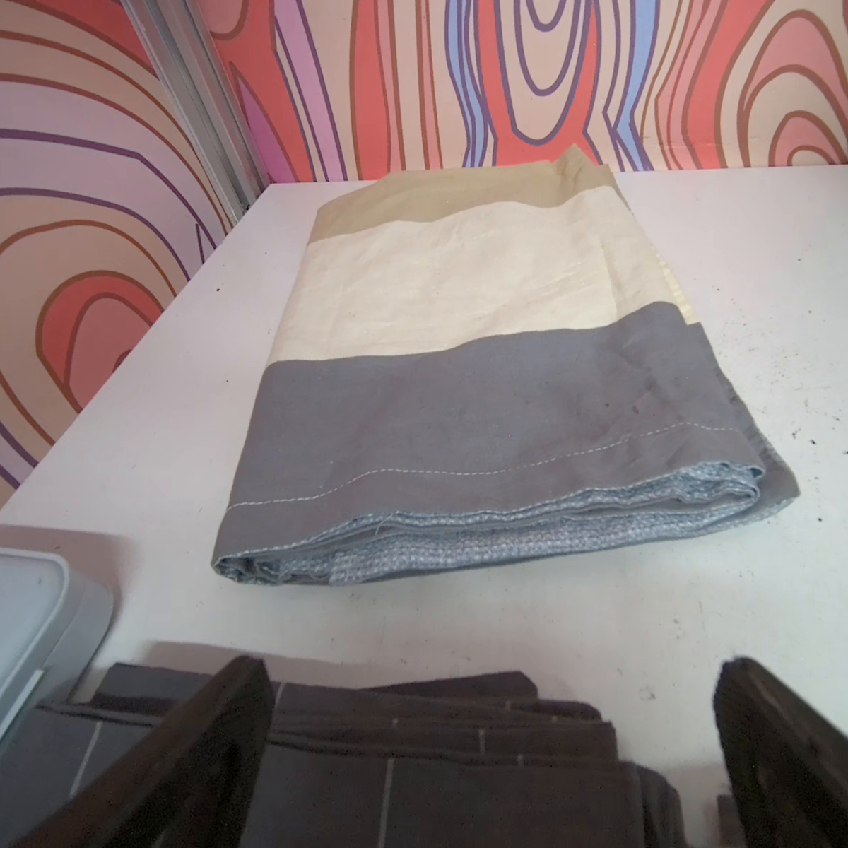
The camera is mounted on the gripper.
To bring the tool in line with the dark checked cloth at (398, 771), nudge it left.
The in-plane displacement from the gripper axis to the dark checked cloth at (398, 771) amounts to 1.0in left and 2.2in down.
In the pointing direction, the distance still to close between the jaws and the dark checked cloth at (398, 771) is 0.6in.
